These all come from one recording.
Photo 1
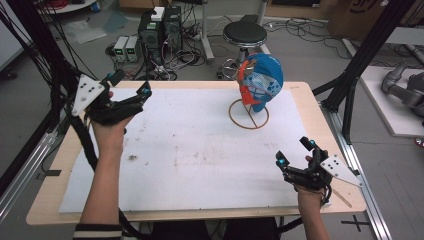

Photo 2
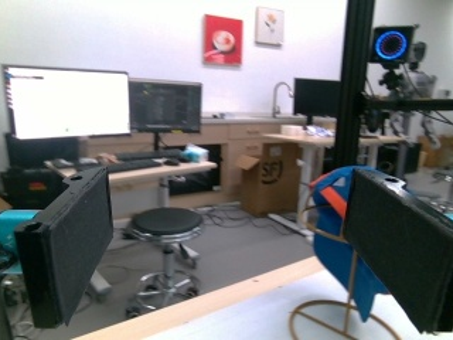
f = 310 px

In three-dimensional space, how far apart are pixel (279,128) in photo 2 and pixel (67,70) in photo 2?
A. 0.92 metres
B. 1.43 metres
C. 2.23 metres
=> C
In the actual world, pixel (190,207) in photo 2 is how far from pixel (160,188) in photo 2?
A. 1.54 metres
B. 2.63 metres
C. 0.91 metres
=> C
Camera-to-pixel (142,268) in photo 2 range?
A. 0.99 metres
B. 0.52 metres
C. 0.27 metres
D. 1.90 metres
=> D
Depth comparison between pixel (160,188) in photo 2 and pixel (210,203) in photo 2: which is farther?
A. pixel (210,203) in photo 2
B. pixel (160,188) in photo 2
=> A
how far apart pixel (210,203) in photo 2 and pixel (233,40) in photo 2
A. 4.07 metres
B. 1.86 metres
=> B
